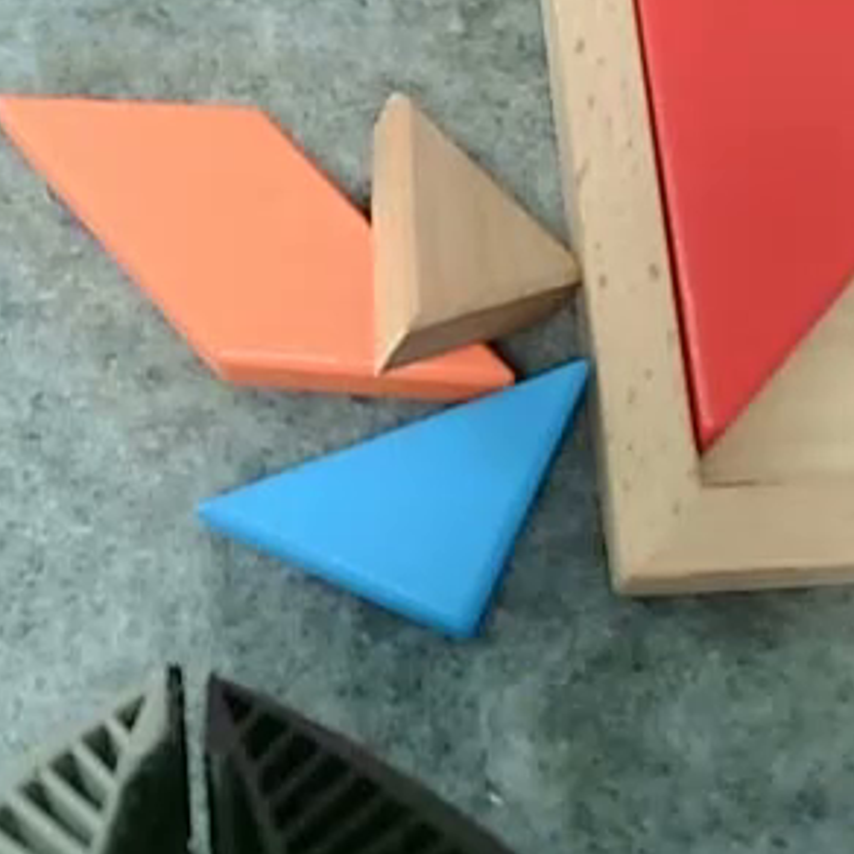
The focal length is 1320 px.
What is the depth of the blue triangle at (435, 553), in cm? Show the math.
Real span ≈ 2.4 cm
Edges: (390, 433), (467, 636)
Apparent span = √((467 − 390)² + (636 − 433)²) = 217 px
Distance = focal length × real span / apparent span = 1320 × 2.4 / 217 = 14.6 cm
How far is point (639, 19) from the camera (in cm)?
15.8
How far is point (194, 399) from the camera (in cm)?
16.3
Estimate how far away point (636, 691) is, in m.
0.149
